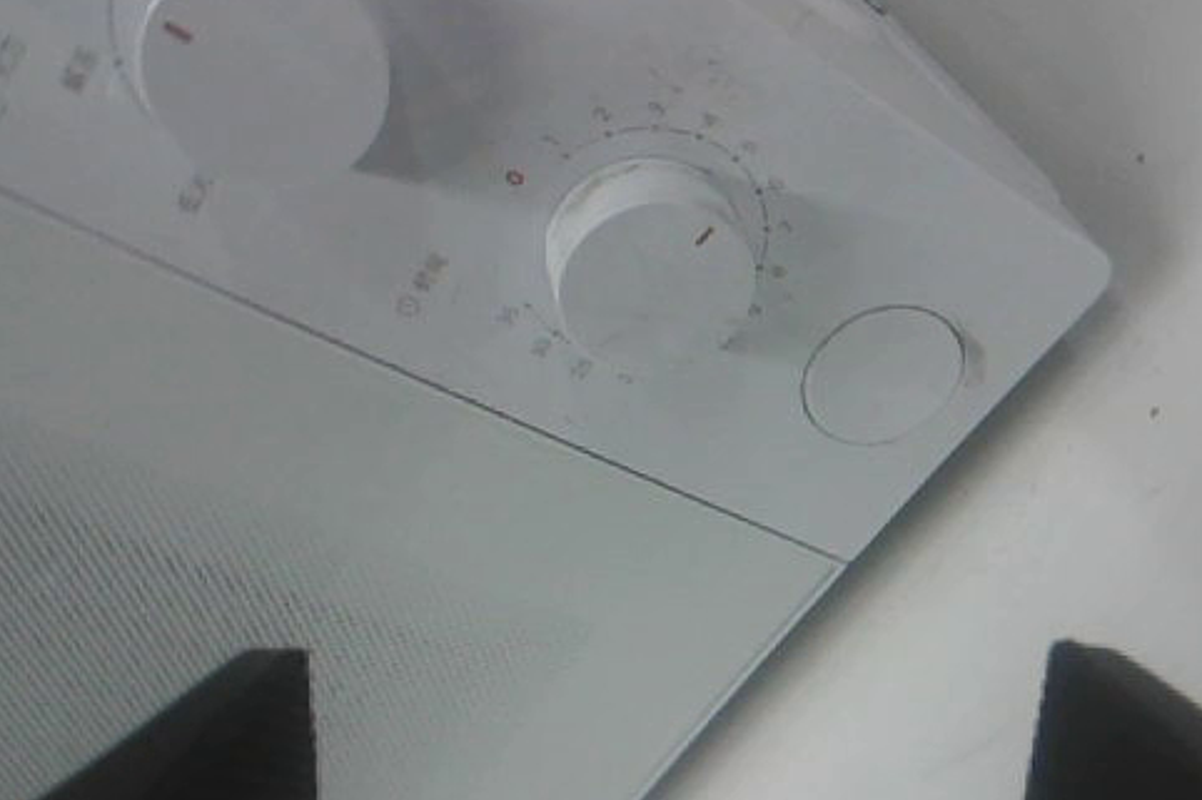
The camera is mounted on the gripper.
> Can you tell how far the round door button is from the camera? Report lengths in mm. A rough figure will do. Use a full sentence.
The camera sees the round door button at a depth of 263 millimeters.
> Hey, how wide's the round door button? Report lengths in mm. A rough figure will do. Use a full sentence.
The round door button measures 34 millimeters across.
